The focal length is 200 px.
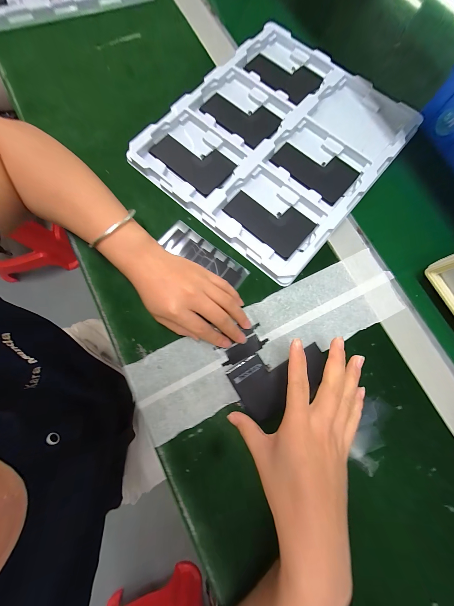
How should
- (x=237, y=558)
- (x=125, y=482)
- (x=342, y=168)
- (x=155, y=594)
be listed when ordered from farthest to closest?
(x=155, y=594), (x=125, y=482), (x=342, y=168), (x=237, y=558)

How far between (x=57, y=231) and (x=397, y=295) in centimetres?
117.3

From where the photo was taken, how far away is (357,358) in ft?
0.667

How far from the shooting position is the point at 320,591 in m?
0.134

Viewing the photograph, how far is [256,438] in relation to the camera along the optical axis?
0.192 meters

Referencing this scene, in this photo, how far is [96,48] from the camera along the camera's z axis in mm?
304

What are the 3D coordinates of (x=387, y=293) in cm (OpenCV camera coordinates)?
(20.2, -1.2, 25.7)

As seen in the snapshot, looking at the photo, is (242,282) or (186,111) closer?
(242,282)

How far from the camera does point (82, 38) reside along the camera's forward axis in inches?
12.27

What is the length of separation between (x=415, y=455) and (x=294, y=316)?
0.649 ft

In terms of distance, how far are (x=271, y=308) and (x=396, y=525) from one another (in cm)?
25.4

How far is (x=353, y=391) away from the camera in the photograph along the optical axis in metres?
0.197

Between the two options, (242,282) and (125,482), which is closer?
(242,282)

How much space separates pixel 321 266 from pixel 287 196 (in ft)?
0.342

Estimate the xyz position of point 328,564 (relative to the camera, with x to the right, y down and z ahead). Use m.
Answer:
(0.068, 0.176, 0.138)

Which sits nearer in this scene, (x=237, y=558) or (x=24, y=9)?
(x=237, y=558)

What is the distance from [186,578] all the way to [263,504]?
3.270ft

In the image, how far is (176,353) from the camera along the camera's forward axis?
24.0 cm

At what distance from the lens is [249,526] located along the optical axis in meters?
0.203

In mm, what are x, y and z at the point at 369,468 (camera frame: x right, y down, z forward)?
(153, 177, 220)

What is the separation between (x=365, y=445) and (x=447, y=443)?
91 millimetres

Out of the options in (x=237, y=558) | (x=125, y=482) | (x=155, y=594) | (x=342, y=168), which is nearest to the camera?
(x=237, y=558)

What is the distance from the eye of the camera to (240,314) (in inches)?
9.22
